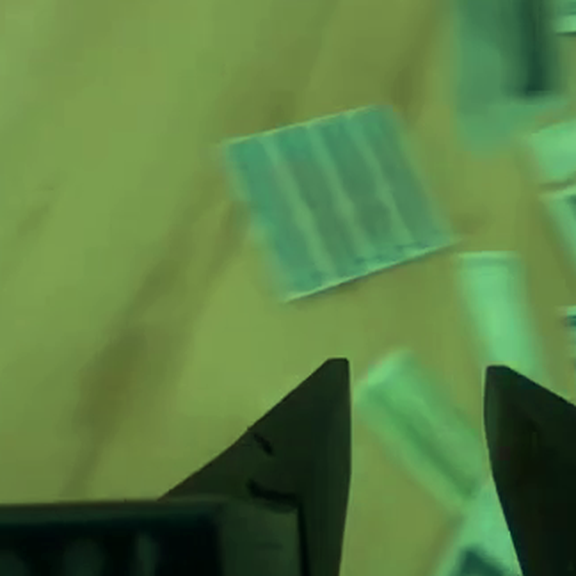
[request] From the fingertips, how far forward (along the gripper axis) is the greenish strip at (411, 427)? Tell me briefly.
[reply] Estimated 0.060 metres.
